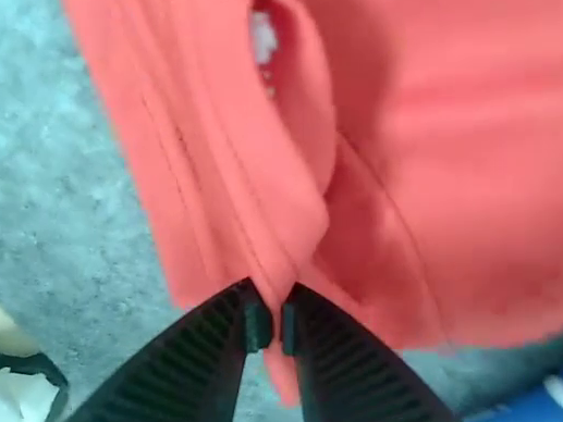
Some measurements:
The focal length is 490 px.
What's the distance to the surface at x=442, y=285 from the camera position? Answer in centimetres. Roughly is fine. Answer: 14 cm.
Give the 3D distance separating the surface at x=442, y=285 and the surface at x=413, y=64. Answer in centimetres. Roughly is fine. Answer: 6 cm.
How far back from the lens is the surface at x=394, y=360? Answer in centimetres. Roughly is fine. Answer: 10 cm.
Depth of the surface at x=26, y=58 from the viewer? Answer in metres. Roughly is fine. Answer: 0.13 m.
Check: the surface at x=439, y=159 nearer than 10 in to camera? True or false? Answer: True.
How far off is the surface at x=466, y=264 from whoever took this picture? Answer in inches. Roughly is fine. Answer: 5 in.
